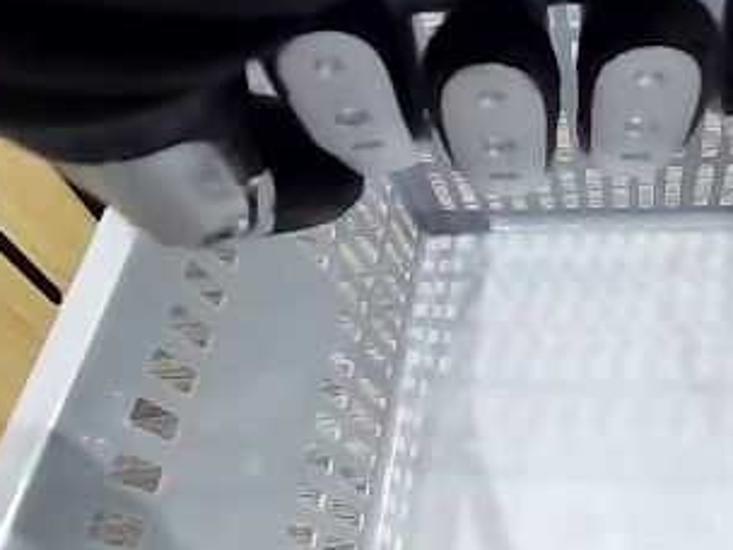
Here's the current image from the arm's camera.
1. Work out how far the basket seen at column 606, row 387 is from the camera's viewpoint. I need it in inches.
13.5 inches.
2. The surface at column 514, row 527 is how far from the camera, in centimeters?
32.8 centimeters.
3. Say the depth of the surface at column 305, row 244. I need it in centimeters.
30.2 centimeters.
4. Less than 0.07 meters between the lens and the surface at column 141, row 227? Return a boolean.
False
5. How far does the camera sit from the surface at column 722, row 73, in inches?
3.0 inches.
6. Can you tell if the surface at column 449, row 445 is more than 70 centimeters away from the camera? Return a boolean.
False
